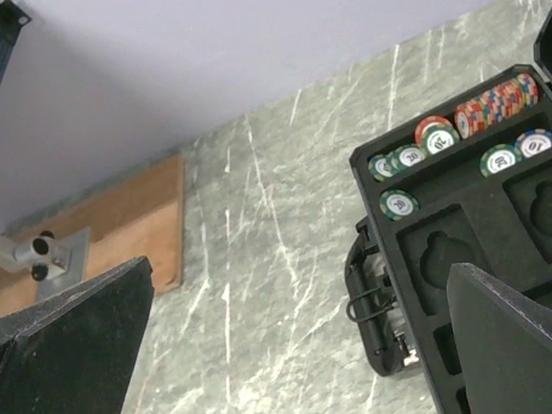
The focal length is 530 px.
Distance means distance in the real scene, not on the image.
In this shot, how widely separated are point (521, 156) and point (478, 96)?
7.6 cm

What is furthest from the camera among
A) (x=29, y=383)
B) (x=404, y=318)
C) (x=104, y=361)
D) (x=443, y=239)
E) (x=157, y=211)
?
(x=157, y=211)

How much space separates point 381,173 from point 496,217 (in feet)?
0.444

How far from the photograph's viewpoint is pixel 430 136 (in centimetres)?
53.4

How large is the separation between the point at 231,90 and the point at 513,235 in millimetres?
462

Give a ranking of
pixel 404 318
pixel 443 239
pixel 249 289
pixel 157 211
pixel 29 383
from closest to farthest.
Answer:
pixel 29 383, pixel 404 318, pixel 443 239, pixel 249 289, pixel 157 211

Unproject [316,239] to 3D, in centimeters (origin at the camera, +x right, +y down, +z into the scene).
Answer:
(4.8, 3.7, 61.1)

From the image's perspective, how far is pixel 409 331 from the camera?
1.441 ft

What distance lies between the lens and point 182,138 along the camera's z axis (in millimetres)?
833

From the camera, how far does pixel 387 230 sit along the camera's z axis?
0.501 meters

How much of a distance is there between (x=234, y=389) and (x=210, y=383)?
0.034 meters

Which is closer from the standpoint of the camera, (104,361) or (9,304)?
(104,361)

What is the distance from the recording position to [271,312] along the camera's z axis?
592mm

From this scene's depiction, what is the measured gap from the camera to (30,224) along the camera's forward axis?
0.956 m

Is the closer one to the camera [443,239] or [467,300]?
[467,300]

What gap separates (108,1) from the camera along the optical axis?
642mm

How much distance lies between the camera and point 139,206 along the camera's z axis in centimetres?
80.3

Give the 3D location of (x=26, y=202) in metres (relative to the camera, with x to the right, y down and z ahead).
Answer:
(-0.435, -0.007, 0.949)

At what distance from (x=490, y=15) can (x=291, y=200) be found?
1.120 ft

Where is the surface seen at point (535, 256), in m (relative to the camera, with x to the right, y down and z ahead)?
(0.212, 0.040, 0.412)

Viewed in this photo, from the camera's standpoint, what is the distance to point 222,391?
0.578m

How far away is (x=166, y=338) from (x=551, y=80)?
1.708 feet

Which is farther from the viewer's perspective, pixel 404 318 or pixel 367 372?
pixel 367 372
